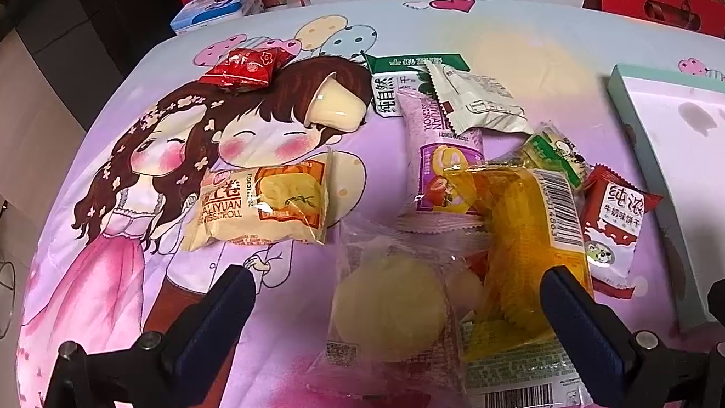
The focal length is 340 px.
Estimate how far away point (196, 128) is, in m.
0.27
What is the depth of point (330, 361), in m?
0.14
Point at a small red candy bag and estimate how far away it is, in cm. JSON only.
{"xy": [244, 68], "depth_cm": 27.1}
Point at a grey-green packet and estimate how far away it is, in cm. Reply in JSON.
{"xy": [480, 100], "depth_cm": 20.2}
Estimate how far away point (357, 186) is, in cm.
22.6
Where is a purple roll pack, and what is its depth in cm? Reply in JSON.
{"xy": [441, 162], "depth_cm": 19.1}
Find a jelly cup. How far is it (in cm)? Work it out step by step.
Pixel: (337, 110)
Edges: (314, 95), (362, 119)
Size in pixels = √((362 - 314)² + (119 - 95)²) = 54 px
True size ≈ 4.2 cm
Distance = focal length × true size / size in pixels = 340 × 4.2 / 54 = 26.4 cm
